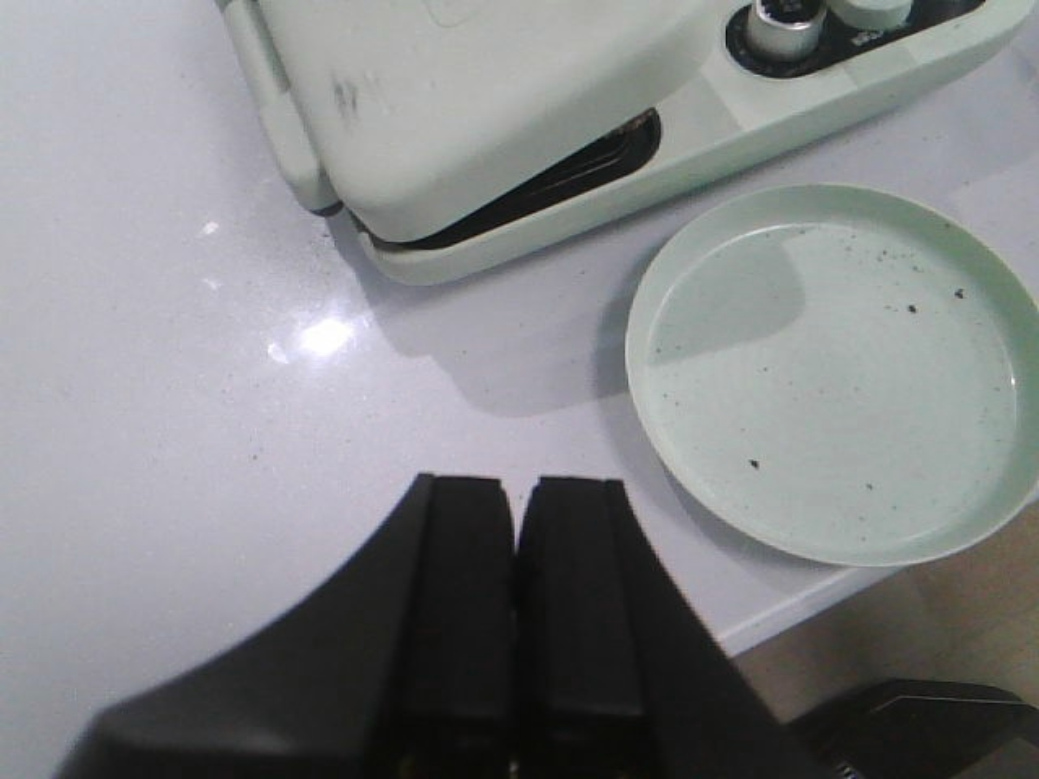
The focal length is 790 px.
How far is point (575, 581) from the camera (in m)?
0.089
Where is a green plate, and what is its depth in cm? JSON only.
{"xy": [835, 348], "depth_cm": 37.4}
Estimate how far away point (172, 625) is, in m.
0.346
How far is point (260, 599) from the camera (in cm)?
34.8
